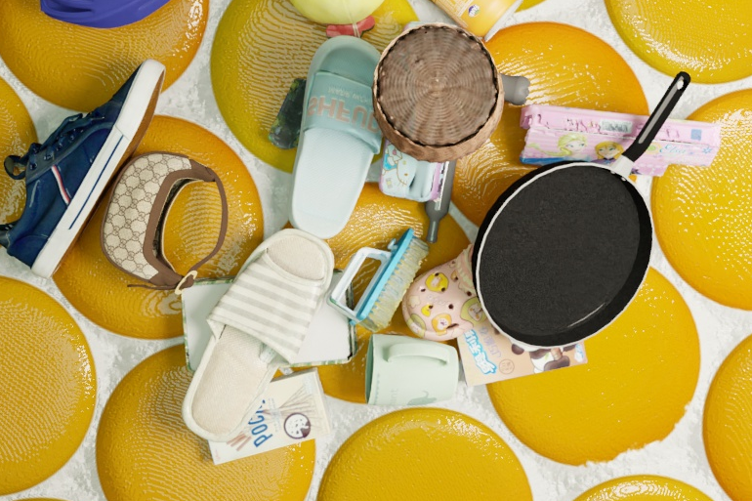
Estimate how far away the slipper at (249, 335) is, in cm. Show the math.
Edge pixels: (320, 239), (188, 428)
Real size across the line of sight ≈ 26.9 cm
Apparent size = √((320 − 188)² + (428 − 239)²) = 231 px
Focal length ≈ 900 px
Distance from the camera = focal length × real size ÷ apparent size = 900 × 26.9 ÷ 231 = 104.8 cm
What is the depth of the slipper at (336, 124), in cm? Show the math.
Edge pixels: (355, 37), (324, 238)
Real size across the line of sight ≈ 24.1 cm
Apparent size = √((355 − 324)² + (238 − 37)²) = 203 px
Distance from the camera = focal length × real size ÷ apparent size = 900 × 24.1 ÷ 203 = 106.8 cm
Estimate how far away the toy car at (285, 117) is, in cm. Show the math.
Edge pixels: (296, 78), (283, 149)
Real size across the line of sight ≈ 8.8 cm
Apparent size = √((296 − 283)² + (149 − 78)²) = 72 px
Distance from the camera = focal length × real size ÷ apparent size = 900 × 8.8 ÷ 72 = 110.0 cm
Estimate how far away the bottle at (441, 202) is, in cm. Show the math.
Edge pixels: (447, 161), (428, 243)
Real size across the line of sight ≈ 10.2 cm
Apparent size = √((447 − 428)² + (243 − 161)²) = 84 px
Distance from the camera = focal length × real size ÷ apparent size = 900 × 10.2 ÷ 84 = 109.3 cm
